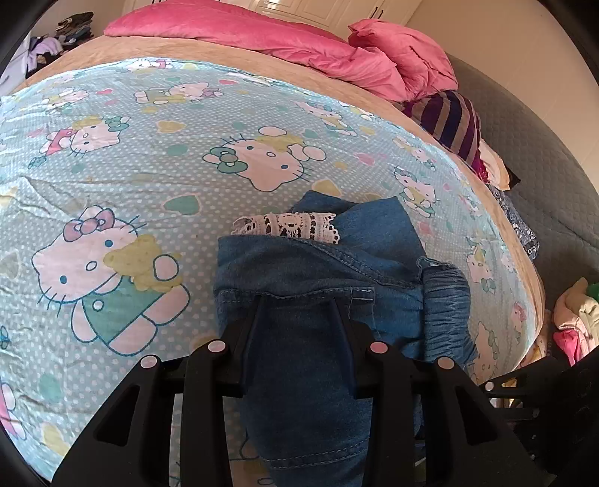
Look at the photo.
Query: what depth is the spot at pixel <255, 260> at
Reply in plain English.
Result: Estimated at 4.7 in.
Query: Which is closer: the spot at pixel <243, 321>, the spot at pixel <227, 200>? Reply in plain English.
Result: The spot at pixel <243, 321>.
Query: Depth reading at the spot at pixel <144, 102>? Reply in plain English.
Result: The camera is 8.3 in from the spot at pixel <144, 102>.
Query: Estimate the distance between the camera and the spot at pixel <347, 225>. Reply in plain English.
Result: Approximately 6.5 in.
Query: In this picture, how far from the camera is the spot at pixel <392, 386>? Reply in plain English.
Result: I'd say 2.1 in.
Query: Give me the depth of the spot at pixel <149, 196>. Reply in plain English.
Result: Around 5.9 in.
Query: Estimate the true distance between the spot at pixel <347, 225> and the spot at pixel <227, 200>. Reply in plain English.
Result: Roughly 3.8 in in a straight line.
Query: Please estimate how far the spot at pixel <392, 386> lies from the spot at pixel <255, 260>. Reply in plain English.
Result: approx 3.5 in
